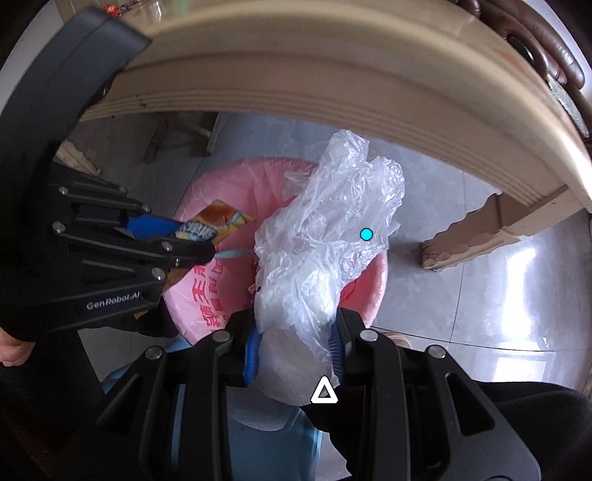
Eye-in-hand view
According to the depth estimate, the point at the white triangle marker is 3 in from the camera.
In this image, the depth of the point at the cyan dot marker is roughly 4 in.
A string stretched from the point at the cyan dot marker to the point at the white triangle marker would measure 3 in.
